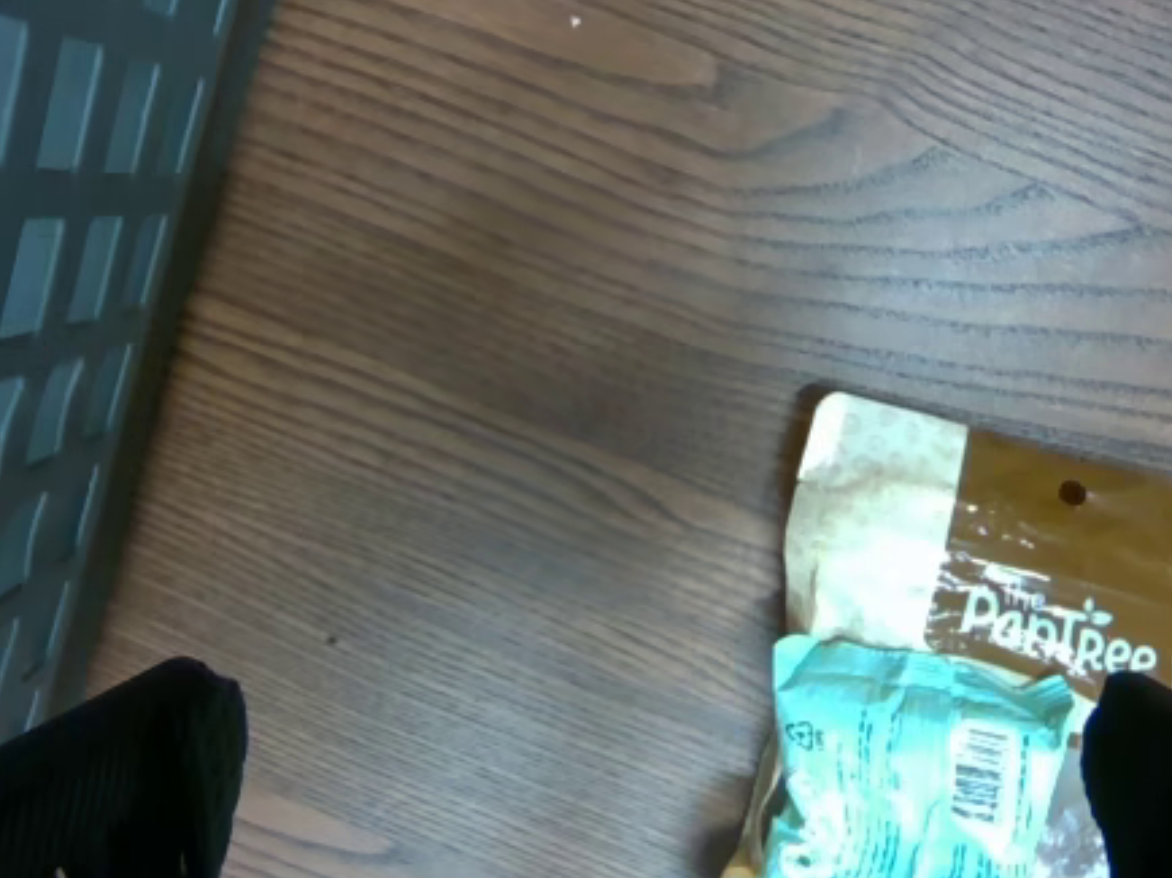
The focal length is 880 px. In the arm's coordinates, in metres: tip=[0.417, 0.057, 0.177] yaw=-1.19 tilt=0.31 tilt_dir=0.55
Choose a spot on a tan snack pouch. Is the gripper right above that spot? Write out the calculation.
Tan snack pouch: at (1005, 552)
Where the gripper would land: (679, 422)
Offset right in the picture: about 0.091 m
Offset up in the picture: about -0.030 m
Picture right, in the arm's axes = (cos(yaw), sin(yaw)) = (cos(-1.19), sin(-1.19)) = (0.372, -0.928)
Picture up, in the arm's axes = (-sin(yaw), cos(yaw)) = (0.928, 0.372)
Move = offset right * picture right + offset up * picture up = 0.091 * (0.372, -0.928) + (-0.030) * (0.928, 0.372) = (0.006, -0.096) m
Target = tip + move = (0.417, 0.057) + (0.006, -0.096) = (0.423, -0.039) m
Length of the move = sqrt(0.006^2 + (-0.096)^2) = 0.096 m
Lined up (within 0.02 m)? 0.096 >= 0.02, so no
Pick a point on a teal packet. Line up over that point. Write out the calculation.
Teal packet: at (922, 741)
Where the gripper would land: (679, 422)
Offset right in the picture: about 0.068 m
Offset up in the picture: about -0.079 m
Picture right, in the arm's axes = (cos(yaw), sin(yaw)) = (cos(-1.19), sin(-1.19)) = (0.372, -0.928)
Picture up, in the arm's axes = (-sin(yaw), cos(yaw)) = (0.928, 0.372)
Move = offset right * picture right + offset up * picture up = 0.068 * (0.372, -0.928) + (-0.079) * (0.928, 0.372) = (-0.048, -0.092) m
Target = tip + move = (0.417, 0.057) + (-0.048, -0.092) = (0.369, -0.035) m
Length of the move = sqrt((-0.048)^2 + (-0.092)^2) = 0.104 m
Already lined up (within 0.02 m)? 0.104 >= 0.02, so no
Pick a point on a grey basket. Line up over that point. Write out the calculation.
Grey basket: at (9, 39)
Where the gripper would land: (679, 422)
Offset right in the picture: about -0.113 m
Offset up in the picture: about 0.085 m
Picture right, in the arm's axes = (cos(yaw), sin(yaw)) = (cos(-1.19), sin(-1.19)) = (0.372, -0.928)
Picture up, in the arm's axes = (-sin(yaw), cos(yaw)) = (0.928, 0.372)
Move = offset right * picture right + offset up * picture up = -0.113 * (0.372, -0.928) + 0.085 * (0.928, 0.372) = (0.037, 0.136) m
Target = tip + move = (0.417, 0.057) + (0.037, 0.136) = (0.454, 0.193) m
Length of the move = sqrt(0.037^2 + 0.136^2) = 0.141 m
Already lined up (within 0.02 m)? 0.141 >= 0.02, so no
